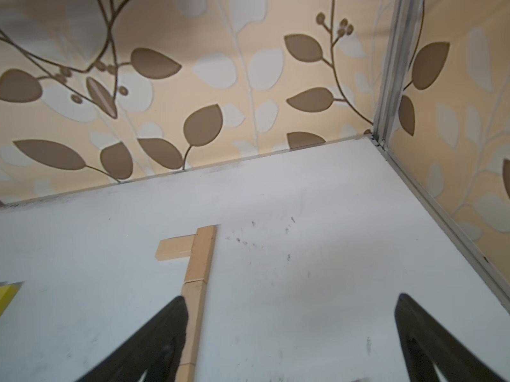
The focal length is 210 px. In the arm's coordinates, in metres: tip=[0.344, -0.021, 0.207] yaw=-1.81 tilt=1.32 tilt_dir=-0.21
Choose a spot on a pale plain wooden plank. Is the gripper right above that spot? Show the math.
Pale plain wooden plank: at (176, 247)
Going straight down, the gripper lands: below the image
Offset right in the image ≈ -0.206 m
Offset up in the image ≈ 0.169 m
Image right, in the arm's axes = (cos(yaw), sin(yaw)) = (cos(-1.81), sin(-1.81)) = (-0.237, -0.972)
Image up, in the arm's axes = (-sin(yaw), cos(yaw)) = (0.972, -0.237)
Move = offset right × image right + offset up × image up = -0.206 × (-0.237, -0.972) + 0.169 × (0.972, -0.237) = (0.213, 0.160) m
New position = tip + move = (0.344, -0.021) + (0.213, 0.160) = (0.557, 0.139) m
Length of the move = √(0.213² + 0.160²) = 0.266 m
Lined up (within 0.02 m)? 0.266 ≥ 0.02, so no
